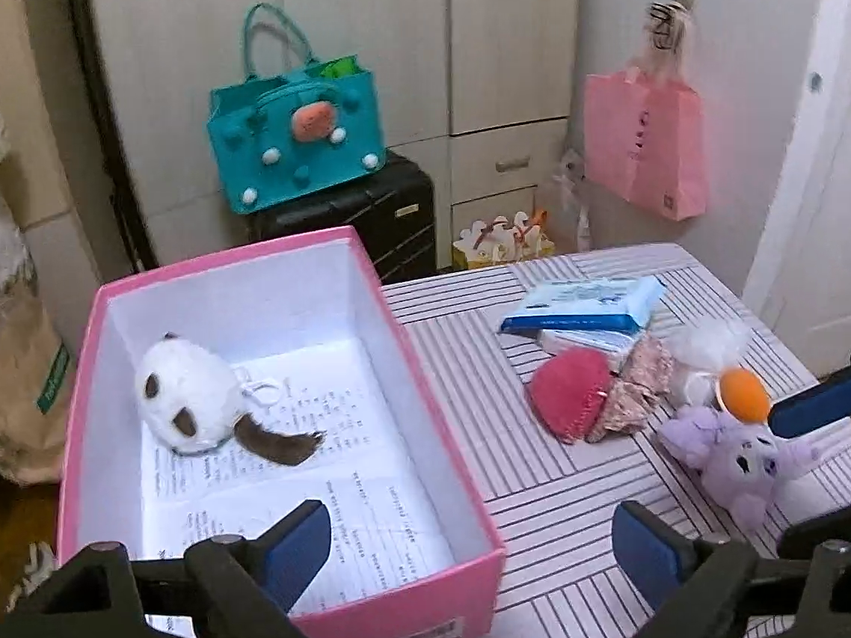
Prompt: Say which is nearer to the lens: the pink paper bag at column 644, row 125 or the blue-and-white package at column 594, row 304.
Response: blue-and-white package

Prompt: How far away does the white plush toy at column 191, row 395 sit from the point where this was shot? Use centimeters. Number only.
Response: 34.9

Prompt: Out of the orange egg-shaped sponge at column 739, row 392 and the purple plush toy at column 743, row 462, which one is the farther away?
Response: orange egg-shaped sponge

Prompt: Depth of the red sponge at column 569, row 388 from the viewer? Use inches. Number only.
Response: 15.5

